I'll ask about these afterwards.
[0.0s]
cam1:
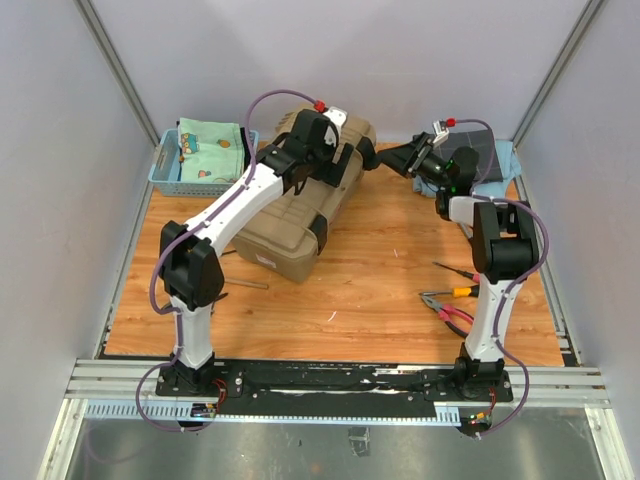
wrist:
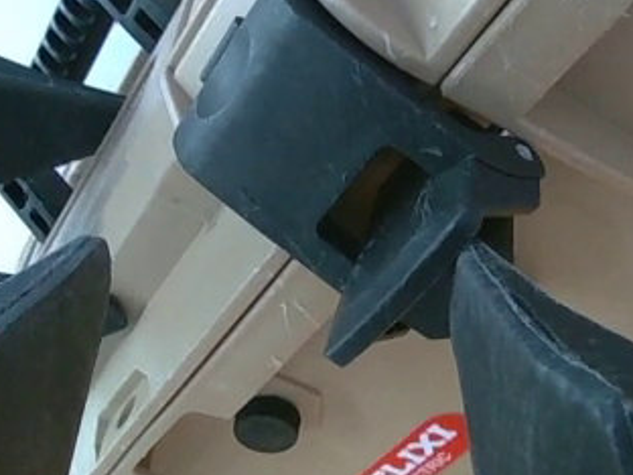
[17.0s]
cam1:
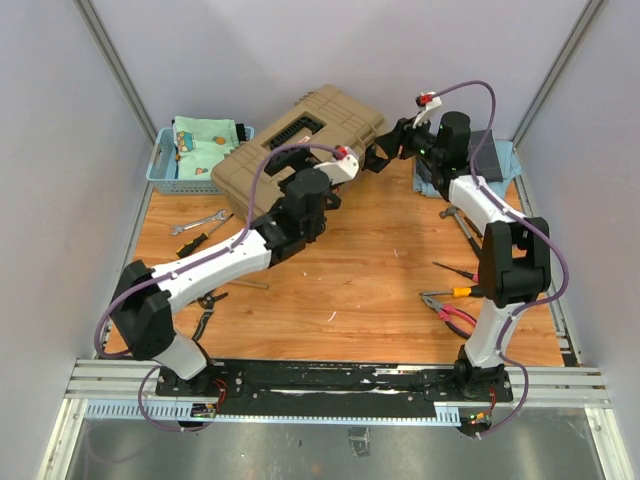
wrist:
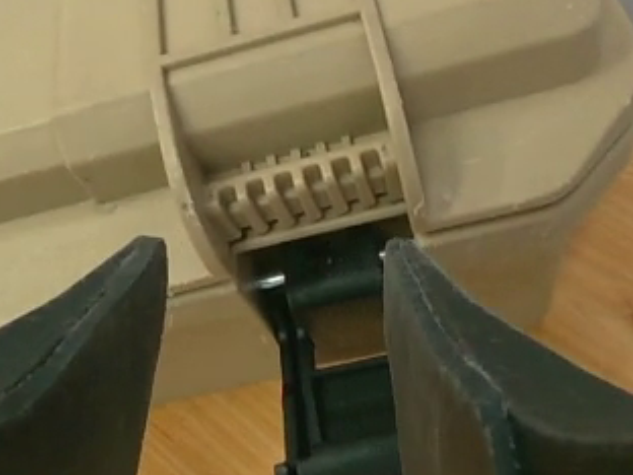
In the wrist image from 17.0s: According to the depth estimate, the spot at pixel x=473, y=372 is 87 mm from the camera.
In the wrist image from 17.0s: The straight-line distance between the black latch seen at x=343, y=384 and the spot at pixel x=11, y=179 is 109 mm.
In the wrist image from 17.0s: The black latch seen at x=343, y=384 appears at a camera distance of 232 mm.
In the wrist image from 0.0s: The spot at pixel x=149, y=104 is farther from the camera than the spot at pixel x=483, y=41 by 103 mm.
